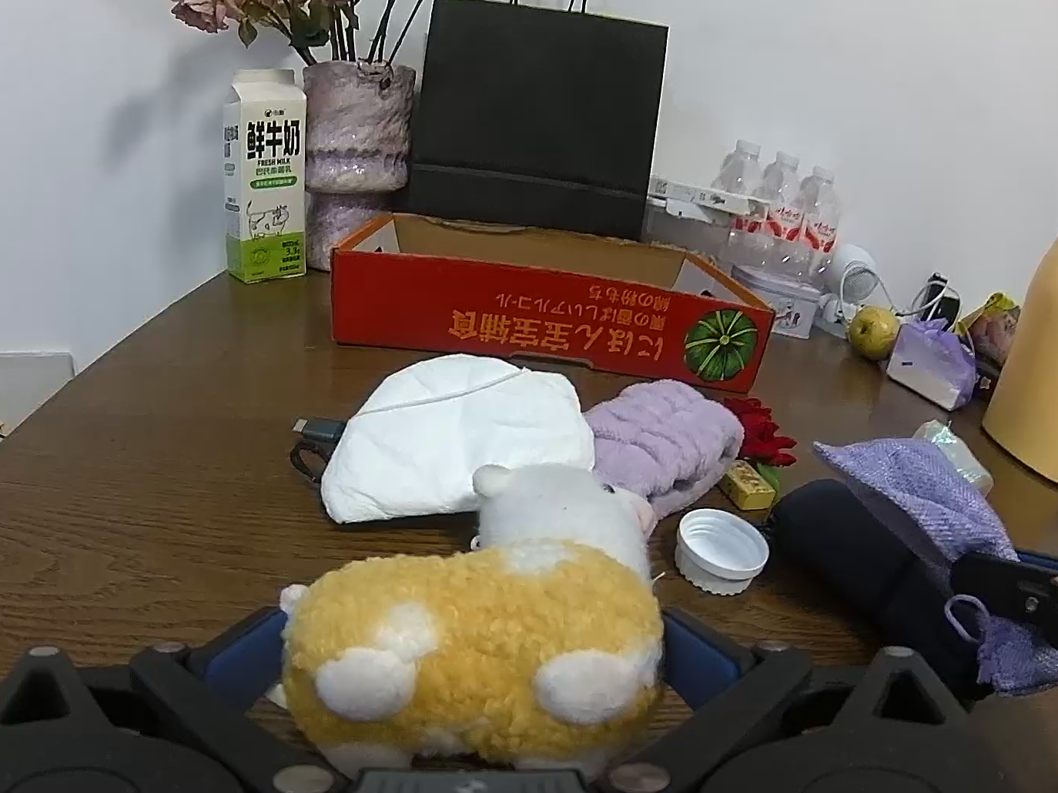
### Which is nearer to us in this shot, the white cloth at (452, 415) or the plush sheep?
The plush sheep sits closer.

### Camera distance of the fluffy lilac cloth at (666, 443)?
Looks like 0.231 metres.

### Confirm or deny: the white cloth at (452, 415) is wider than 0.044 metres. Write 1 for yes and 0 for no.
1

